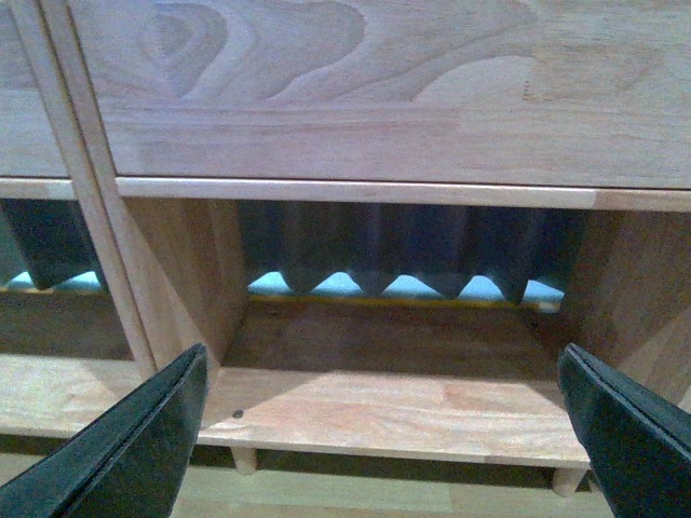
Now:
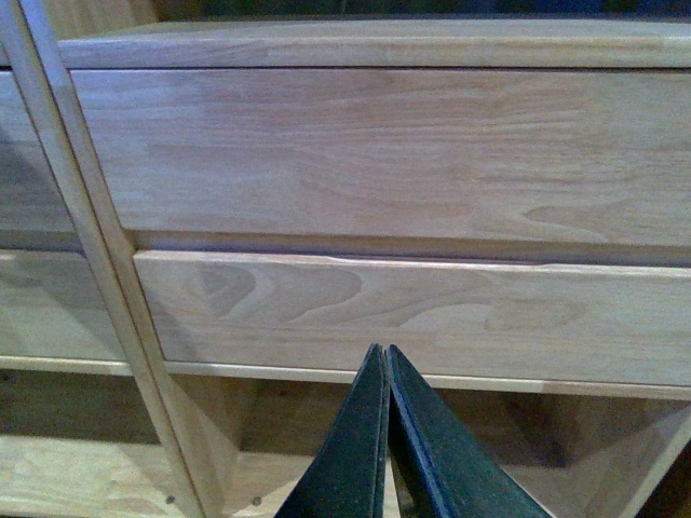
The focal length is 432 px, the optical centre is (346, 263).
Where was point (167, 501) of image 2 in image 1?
hidden
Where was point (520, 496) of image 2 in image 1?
on the gripper
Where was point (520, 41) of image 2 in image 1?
out of view
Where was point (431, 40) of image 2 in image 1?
out of view
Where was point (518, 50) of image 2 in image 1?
out of view
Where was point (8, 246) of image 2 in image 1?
out of view
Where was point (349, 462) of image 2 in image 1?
on the gripper
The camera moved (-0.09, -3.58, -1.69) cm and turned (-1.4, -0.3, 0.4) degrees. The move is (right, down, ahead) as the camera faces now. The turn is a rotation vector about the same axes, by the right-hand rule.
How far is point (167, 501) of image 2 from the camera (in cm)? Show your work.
In image 1: hidden, so can't triangulate
Estimated depth ~ 69.4 cm
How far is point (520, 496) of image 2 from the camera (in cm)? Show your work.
In image 1: it moves with the camera, so can't triangulate
Estimated depth ~ 5.9 cm
